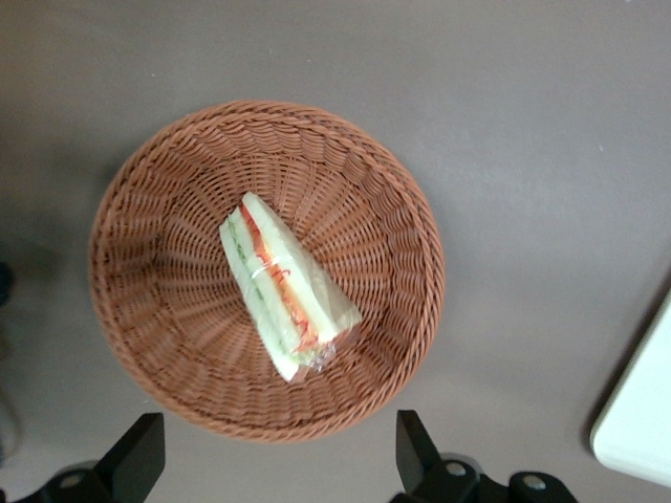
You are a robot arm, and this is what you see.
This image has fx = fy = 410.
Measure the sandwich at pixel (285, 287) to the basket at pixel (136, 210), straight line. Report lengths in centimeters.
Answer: 15.2 centimeters
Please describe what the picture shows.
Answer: A wrapped sandwich lies in a round, brown woven basket on a plain grey surface, with black gripper fingers at the bottom edge and part of a white object at the right.
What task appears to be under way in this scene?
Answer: Possibly picking up or placing food
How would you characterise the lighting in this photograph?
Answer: The lighting is soft and somewhat dim, with darker shading towards the left side.
